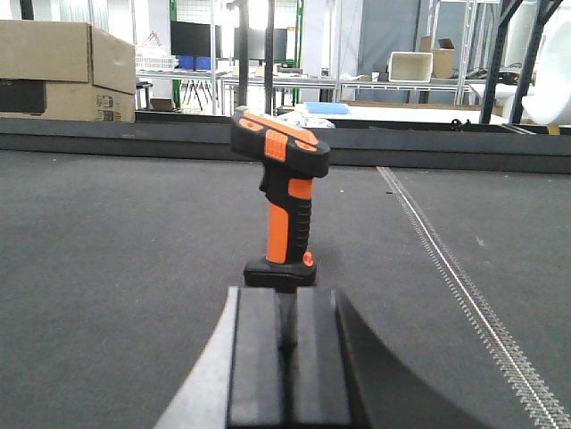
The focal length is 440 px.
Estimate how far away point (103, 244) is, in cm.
57.4
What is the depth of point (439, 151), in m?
1.01
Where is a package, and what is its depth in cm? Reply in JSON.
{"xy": [84, 66], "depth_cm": 101.2}
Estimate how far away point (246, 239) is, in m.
0.60
